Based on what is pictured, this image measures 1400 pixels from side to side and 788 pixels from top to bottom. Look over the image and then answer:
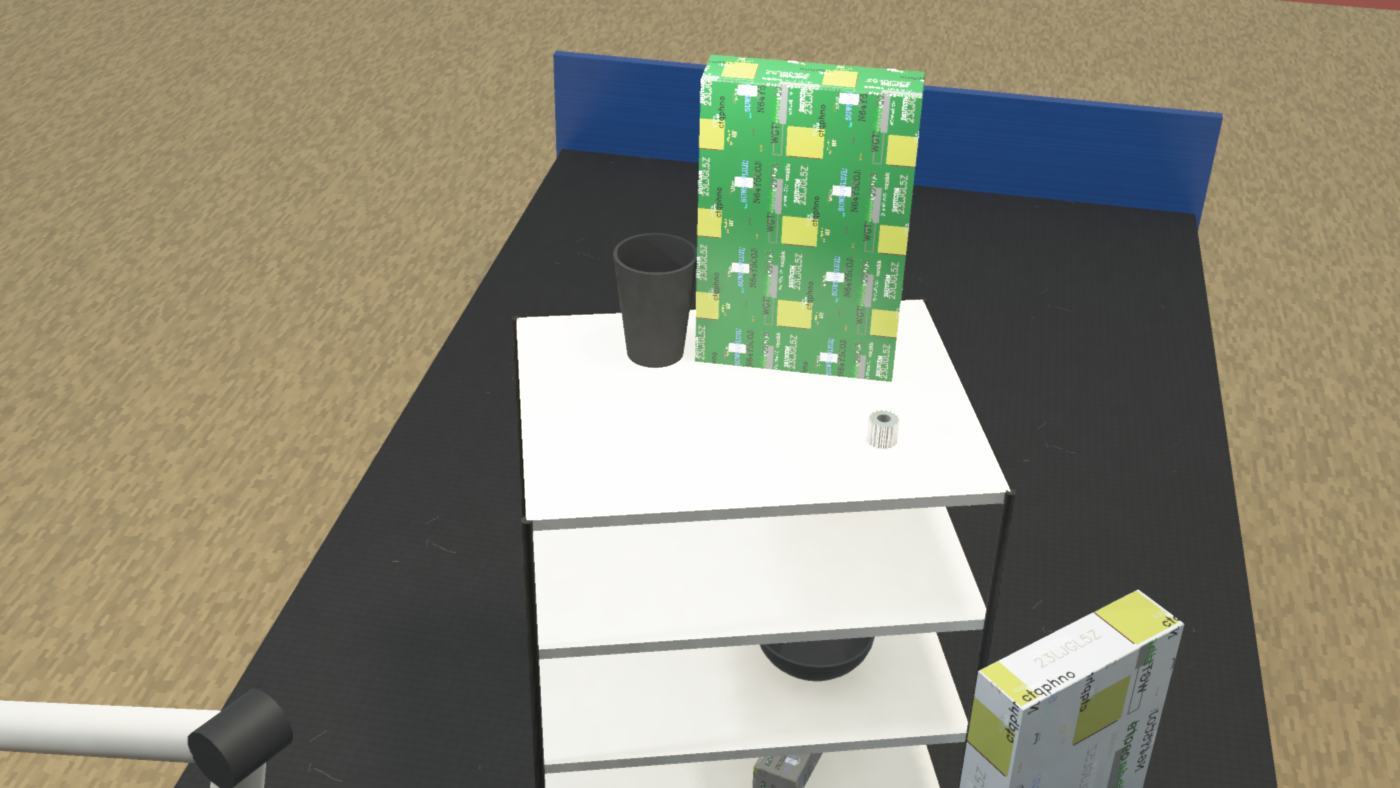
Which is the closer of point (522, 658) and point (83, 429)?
point (522, 658)

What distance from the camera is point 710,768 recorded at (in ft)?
5.353

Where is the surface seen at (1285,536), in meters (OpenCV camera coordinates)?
(1.115, 0.271, 3.046)

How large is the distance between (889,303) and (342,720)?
0.745m

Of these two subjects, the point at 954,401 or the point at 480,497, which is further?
the point at 480,497

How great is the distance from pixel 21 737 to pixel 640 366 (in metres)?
0.606

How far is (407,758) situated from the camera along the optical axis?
165.0 centimetres

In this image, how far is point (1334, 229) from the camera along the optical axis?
13.402 ft

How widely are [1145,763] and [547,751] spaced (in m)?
0.561

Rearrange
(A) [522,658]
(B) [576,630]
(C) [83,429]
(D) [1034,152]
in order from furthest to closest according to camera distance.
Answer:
1. (C) [83,429]
2. (D) [1034,152]
3. (A) [522,658]
4. (B) [576,630]

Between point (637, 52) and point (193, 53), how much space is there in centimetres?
135.4

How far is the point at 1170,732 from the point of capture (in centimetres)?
170.3

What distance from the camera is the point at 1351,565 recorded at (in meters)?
2.979

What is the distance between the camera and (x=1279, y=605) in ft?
9.454

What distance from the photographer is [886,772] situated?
1.632m

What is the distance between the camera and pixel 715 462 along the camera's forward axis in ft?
4.445

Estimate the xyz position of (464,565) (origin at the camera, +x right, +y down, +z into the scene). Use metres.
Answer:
(-0.280, 0.204, 1.904)
